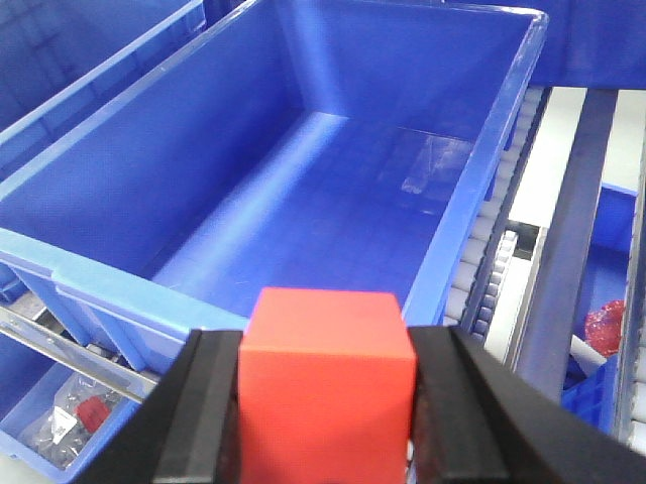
Prompt: How much farther away does the point at [248, 140] sit than the point at [552, 271]? (in metres) Use a full sentence.
Response: Behind the point at [552, 271], at a greater camera distance, sits the point at [248, 140], by 0.203 m.

Prompt: Which lies at a shorter distance from the camera: the open blue bin @ [474, 192] or the point at [60, 57]? Use a full sentence.
Response: Checking the open blue bin @ [474, 192] against the point at [60, 57], the one with less depth is the open blue bin @ [474, 192].

Prompt: Need depth of the point at [208, 134] from the camera. (in metres) Use a full sentence.
Response: The camera is separated from the point at [208, 134] by 0.593 m.

Prompt: What's the camera depth reading for the point at [351, 219]? (in metres) Use a full sentence.
Response: The point at [351, 219] sits 0.579 m from the camera.

Prompt: Give me the depth of the point at [415, 307]. (in metres) Use a full sentence.
Response: From the lens, the point at [415, 307] is about 0.282 m away.

Prompt: Checking: how far is the point at [351, 219] from the open blue bin @ [474, 192]? (in metres) Use a full sentence.
Response: Taking depth into account, the point at [351, 219] and the open blue bin @ [474, 192] are 0.244 m apart.

Prompt: Quick one: depth of the point at [78, 245]? (in metres) Use a full sentence.
Response: Along the camera's viewing axis, the point at [78, 245] is 0.464 m out.

